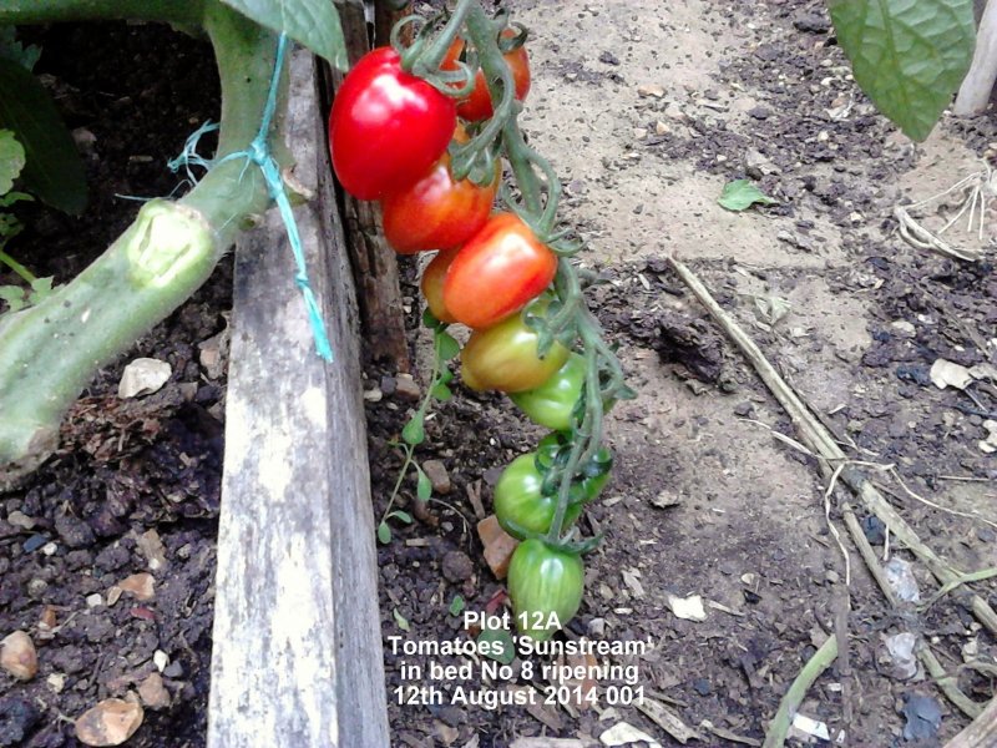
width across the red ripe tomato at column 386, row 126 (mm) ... 37
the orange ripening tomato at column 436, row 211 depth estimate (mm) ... 446
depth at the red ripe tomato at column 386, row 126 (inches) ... 16.6
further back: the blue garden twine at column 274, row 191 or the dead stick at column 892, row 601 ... dead stick
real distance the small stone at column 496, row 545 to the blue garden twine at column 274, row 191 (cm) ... 17.0
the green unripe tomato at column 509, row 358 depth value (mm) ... 459
